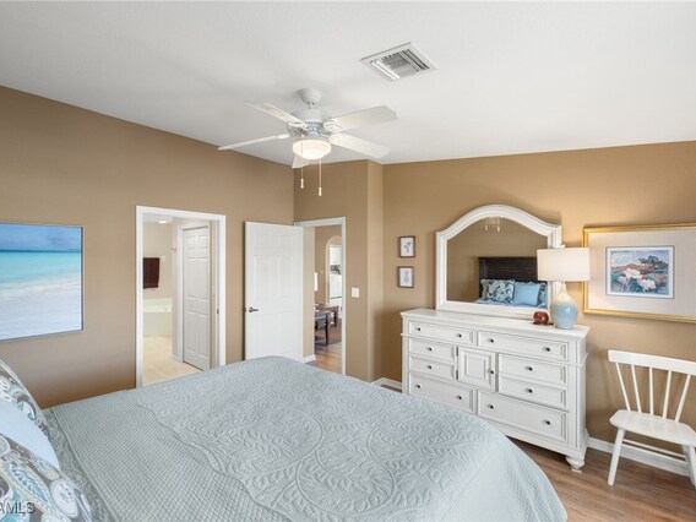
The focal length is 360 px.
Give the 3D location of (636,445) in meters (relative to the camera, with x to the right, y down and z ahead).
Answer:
(2.10, 1.34, 2.68)

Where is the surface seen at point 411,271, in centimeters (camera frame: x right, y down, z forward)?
(70, 12, 405)

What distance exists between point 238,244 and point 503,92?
9.46 feet

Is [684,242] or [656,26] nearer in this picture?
[656,26]

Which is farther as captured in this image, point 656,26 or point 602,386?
point 602,386

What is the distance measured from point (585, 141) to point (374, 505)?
10.3ft

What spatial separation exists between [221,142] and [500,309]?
3.13m

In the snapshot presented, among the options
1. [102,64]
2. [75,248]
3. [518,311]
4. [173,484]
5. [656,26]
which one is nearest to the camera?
[173,484]

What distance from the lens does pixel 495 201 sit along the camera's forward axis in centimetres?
355

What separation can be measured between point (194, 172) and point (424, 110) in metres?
2.27

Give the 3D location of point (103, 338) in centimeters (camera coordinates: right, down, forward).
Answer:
(-198, 63, 290)

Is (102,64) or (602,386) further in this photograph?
(602,386)

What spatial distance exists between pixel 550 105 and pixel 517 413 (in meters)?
2.31

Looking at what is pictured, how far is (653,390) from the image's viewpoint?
9.40 feet

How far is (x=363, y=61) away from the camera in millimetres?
1914

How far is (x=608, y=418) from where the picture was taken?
3.02 m

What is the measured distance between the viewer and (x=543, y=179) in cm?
331

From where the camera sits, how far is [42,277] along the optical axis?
2.56 metres

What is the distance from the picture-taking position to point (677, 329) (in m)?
2.80

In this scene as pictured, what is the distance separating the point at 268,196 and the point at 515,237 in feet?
8.88

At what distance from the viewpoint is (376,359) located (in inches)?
164

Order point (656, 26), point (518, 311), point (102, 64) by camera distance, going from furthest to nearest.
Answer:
1. point (518, 311)
2. point (102, 64)
3. point (656, 26)

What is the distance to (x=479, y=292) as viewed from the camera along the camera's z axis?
3.59 m
